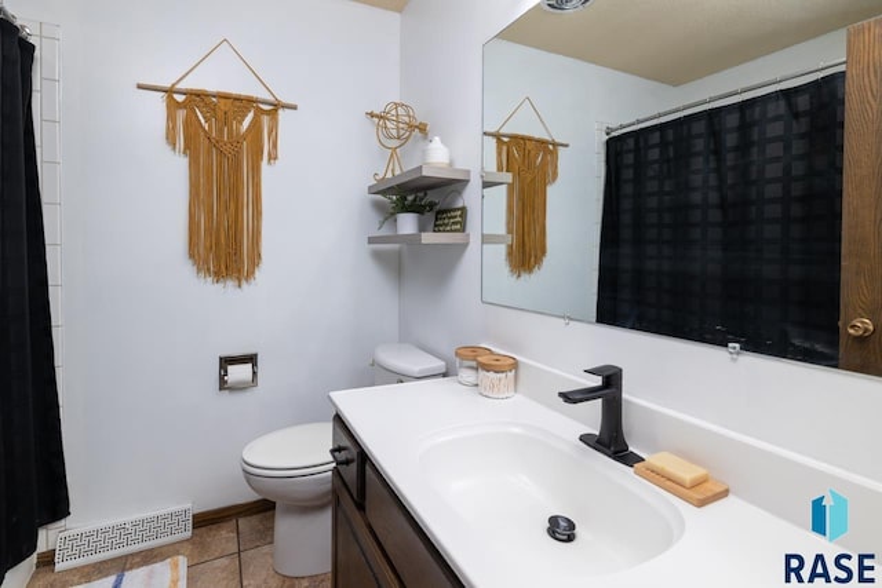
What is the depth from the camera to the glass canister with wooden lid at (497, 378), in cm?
132.6
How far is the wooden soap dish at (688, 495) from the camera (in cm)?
78.5
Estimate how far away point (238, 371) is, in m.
2.006
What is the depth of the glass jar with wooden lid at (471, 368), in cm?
143.2
